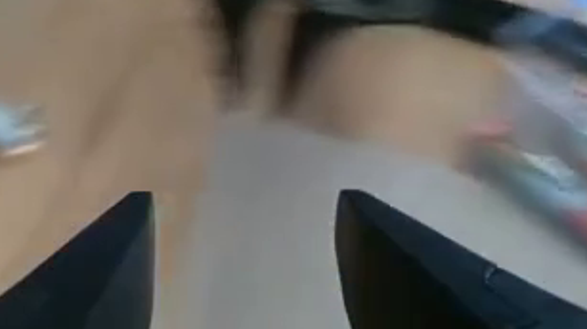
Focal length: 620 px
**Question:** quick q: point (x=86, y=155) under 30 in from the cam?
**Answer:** yes

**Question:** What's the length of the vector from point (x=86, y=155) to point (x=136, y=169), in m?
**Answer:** Approximately 0.032 m.

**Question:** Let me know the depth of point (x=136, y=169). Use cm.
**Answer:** Roughly 37.7 cm.

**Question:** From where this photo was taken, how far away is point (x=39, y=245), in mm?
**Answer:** Close to 316 mm.

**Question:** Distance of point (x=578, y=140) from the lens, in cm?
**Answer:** I'd say 54.5 cm.

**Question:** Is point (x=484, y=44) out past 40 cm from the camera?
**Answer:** yes

